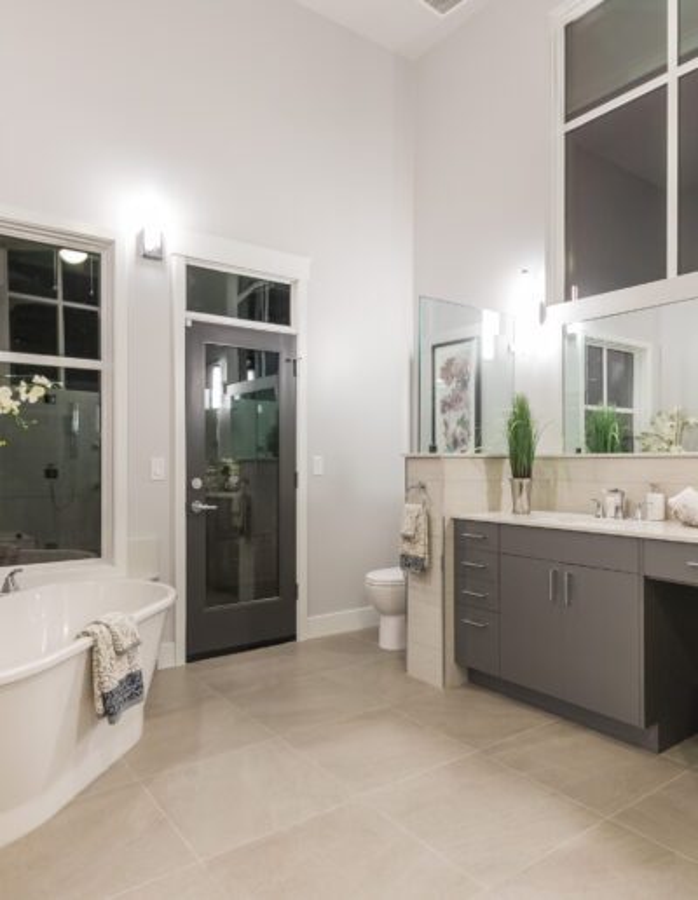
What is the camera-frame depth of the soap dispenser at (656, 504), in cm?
302.7
